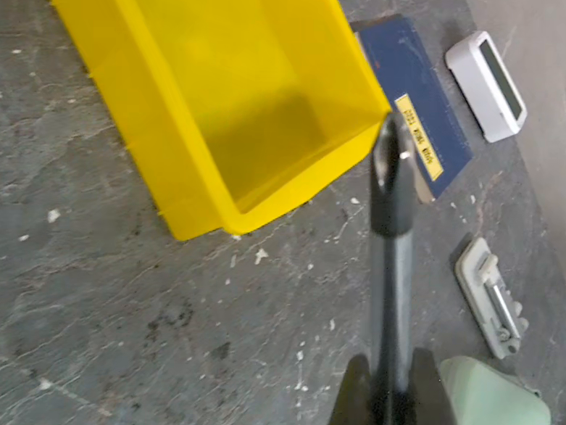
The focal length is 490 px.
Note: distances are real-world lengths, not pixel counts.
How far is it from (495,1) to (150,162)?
65.5 cm

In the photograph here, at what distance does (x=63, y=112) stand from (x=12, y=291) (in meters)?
0.095

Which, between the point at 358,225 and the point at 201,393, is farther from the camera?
the point at 358,225

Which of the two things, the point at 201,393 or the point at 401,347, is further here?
the point at 201,393

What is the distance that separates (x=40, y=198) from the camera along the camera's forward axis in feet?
1.005

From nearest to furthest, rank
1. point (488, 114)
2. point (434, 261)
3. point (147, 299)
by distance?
point (147, 299), point (434, 261), point (488, 114)

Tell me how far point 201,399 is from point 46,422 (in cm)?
8.0

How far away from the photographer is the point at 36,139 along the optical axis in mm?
310

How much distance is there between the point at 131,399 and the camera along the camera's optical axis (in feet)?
1.038

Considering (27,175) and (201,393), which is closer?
(27,175)

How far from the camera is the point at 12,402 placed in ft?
0.940

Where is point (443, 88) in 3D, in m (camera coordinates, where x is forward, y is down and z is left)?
(0.595, -0.151, -0.210)

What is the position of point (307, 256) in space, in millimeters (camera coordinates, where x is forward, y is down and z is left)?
(407, 30, -23)

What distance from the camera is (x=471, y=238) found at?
554 mm

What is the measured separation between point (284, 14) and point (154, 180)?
176 mm

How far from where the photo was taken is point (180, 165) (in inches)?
11.77

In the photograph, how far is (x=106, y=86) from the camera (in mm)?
319

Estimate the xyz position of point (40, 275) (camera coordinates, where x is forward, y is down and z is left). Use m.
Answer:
(0.301, 0.026, 0.121)

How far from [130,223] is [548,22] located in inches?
26.06

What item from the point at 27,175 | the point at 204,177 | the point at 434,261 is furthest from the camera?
the point at 434,261

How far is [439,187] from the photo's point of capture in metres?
0.514

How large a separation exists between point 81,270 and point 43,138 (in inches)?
2.88

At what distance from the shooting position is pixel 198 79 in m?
0.373
